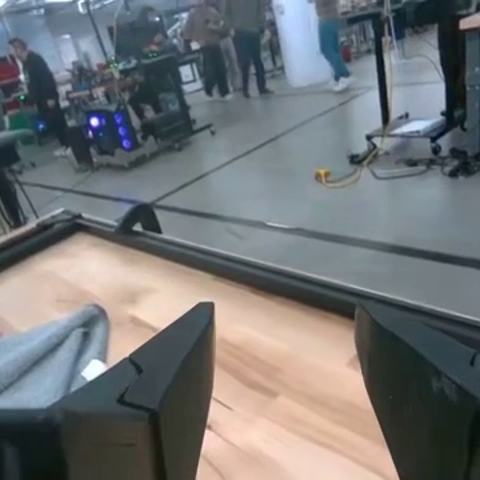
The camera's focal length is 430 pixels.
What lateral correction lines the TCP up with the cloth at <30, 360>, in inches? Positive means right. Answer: -8.2
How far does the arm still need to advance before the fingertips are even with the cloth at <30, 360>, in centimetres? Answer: 23.7
